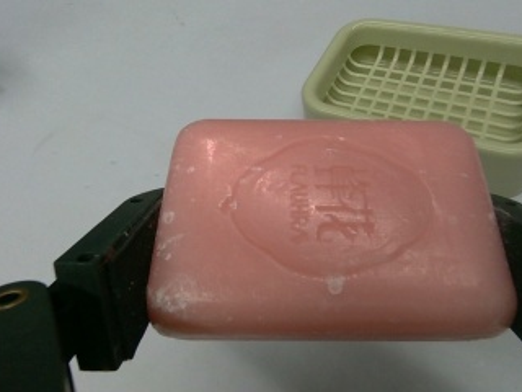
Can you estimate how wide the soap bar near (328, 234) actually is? The breadth of the soap bar near (328, 234) is about 49 mm.
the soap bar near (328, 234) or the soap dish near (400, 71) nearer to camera Weighing the soap bar near (328, 234) against the soap dish near (400, 71) for camera distance, the nearer is the soap bar.
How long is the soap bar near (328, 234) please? At its longest, the soap bar near (328, 234) measures roughly 71 mm.
